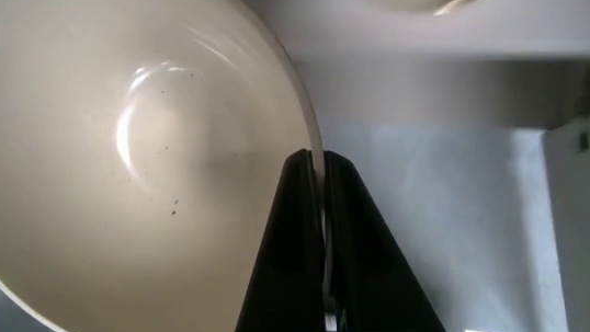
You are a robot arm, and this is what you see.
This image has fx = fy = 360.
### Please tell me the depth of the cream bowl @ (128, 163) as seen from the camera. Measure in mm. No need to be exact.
I'd say 170 millimetres.

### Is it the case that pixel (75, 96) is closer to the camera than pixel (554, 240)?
Yes

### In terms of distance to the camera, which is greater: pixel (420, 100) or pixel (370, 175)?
Pixel (370, 175) lies farther out.

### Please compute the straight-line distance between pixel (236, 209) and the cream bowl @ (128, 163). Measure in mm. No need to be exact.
Around 56 millimetres, point to point.

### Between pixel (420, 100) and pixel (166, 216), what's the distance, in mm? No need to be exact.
I'd say 459 millimetres.

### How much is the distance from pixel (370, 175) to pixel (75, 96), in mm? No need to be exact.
Roughly 572 millimetres in a straight line.

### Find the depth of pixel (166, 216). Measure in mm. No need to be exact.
Looks like 169 millimetres.

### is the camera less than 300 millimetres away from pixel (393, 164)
No

